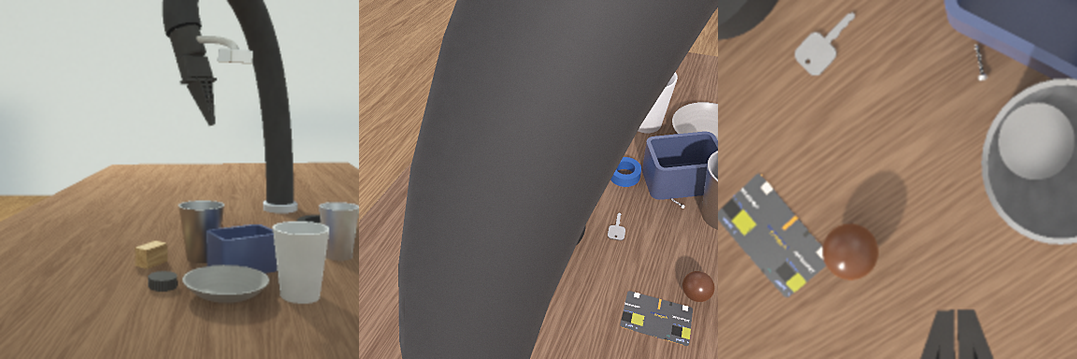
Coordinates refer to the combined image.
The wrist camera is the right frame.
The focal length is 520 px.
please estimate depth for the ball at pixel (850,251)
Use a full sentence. The camera sees the ball at pixel (850,251) at a depth of 34.1 cm.
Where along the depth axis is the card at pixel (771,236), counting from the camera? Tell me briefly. The depth of the card at pixel (771,236) is 38.7 cm.
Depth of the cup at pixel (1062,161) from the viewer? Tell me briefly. The cup at pixel (1062,161) sits 34.7 cm from the camera.
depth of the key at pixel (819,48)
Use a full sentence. Along the camera's viewing axis, the key at pixel (819,48) is 35.4 cm out.
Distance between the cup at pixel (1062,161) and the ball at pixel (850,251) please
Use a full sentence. In the real scene, the cup at pixel (1062,161) and the ball at pixel (850,251) are separated by 15.8 cm, point to point.
